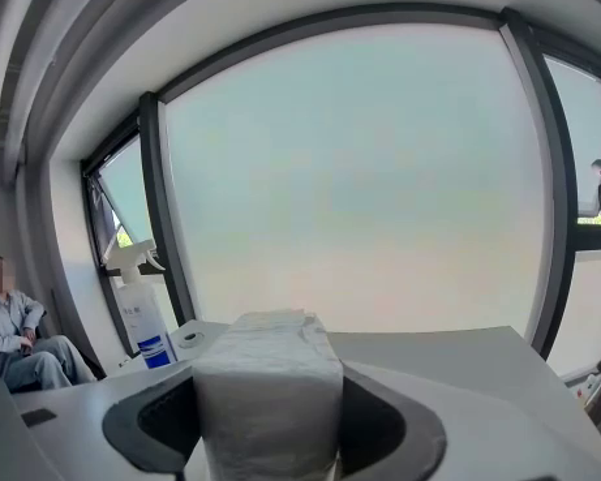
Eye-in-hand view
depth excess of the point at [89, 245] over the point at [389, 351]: 63.9 centimetres.
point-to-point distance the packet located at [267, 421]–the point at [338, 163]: 69.1 centimetres.
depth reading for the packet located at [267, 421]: 6.2 centimetres.
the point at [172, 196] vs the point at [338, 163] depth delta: 16.4 centimetres.
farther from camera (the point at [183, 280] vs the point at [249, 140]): The point at [183, 280].
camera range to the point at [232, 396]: 6.2 centimetres.
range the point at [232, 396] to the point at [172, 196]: 98.6 centimetres.
